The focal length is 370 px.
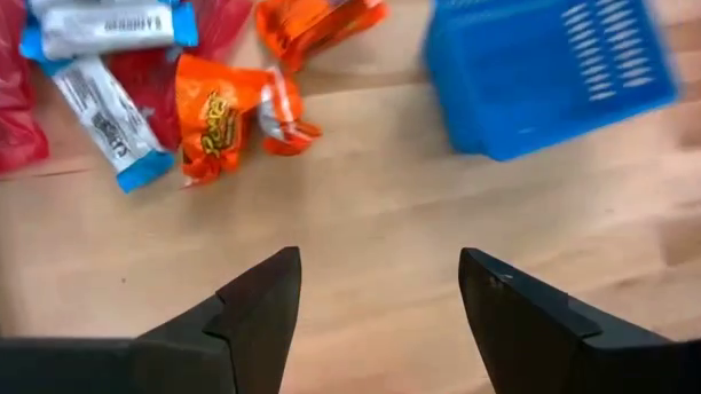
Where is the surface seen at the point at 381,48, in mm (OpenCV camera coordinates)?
(22, -106, 265)

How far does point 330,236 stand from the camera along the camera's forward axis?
0.248m

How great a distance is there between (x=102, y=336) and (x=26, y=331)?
3.9 centimetres

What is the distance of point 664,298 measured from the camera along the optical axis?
0.989 ft

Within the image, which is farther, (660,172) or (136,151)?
(660,172)

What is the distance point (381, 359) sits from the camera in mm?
249

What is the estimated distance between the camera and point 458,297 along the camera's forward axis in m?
0.264

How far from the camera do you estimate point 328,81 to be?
10.05 inches

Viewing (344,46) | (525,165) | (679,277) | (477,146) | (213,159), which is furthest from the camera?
(679,277)

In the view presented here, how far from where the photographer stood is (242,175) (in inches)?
9.42

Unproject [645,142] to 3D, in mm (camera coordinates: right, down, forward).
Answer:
(248, -46, 309)

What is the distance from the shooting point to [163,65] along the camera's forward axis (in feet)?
0.752

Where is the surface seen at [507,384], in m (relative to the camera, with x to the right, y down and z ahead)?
(0.034, 0.041, 0.080)

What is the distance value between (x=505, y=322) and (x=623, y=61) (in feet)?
0.916

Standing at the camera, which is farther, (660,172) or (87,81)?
(660,172)

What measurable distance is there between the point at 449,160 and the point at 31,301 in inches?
10.87

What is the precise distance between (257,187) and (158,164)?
2.31 inches

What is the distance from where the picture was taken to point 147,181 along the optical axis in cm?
21.8

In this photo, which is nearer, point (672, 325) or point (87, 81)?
point (87, 81)

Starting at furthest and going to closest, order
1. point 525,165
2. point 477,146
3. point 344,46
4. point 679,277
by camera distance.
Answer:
1. point 679,277
2. point 525,165
3. point 344,46
4. point 477,146

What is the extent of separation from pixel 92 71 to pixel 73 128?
1.42 inches

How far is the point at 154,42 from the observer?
8.60 inches

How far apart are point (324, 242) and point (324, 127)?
0.077 m
